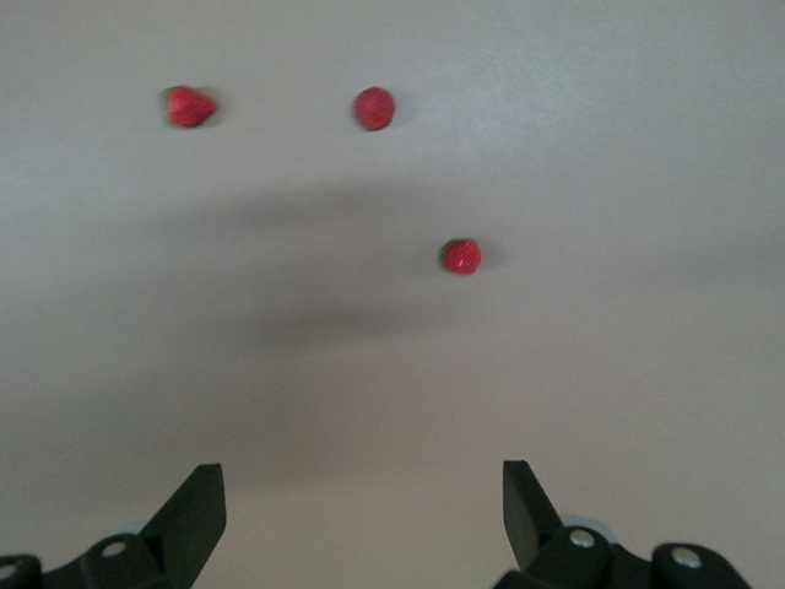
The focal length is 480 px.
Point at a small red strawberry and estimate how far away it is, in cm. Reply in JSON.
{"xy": [189, 107], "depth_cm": 37.0}
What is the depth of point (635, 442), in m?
0.472
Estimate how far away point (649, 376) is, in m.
0.449
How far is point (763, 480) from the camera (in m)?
0.480
